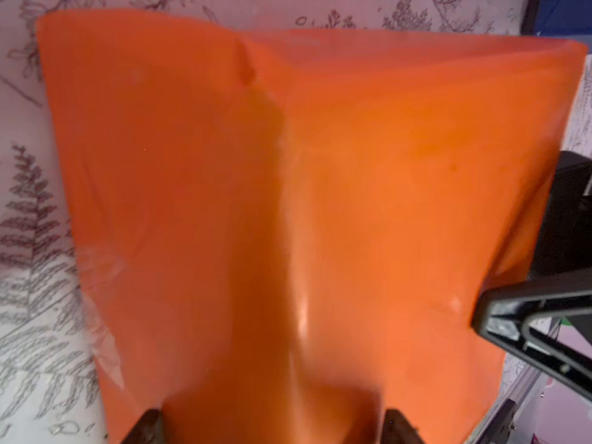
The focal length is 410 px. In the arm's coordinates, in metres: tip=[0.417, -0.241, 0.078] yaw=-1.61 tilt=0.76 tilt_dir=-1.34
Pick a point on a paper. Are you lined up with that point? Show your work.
Paper: pixel (277, 194)
Spot straight below the gripper: (278, 425)
Gap right in the picture ≈ -0.013 m
Gap up in the picture ≈ 0.059 m
Picture right, in the arm's axes = (cos(yaw), sin(yaw)) = (cos(-1.61), sin(-1.61)) = (-0.039, -0.999)
Picture up, in the arm's axes = (-sin(yaw), cos(yaw)) = (0.999, -0.039)
Move = gap right × picture right + gap up × picture up = -0.013 × (-0.039, -0.999) + 0.059 × (0.999, -0.039) = (0.059, 0.011) m
Target = tip + move = (0.417, -0.241) + (0.059, 0.011) = (0.476, -0.230) m
Length of the move = √(0.059² + 0.011²) = 0.060 m
Lined up (within 0.02 m)? 0.060 ≥ 0.02, so no
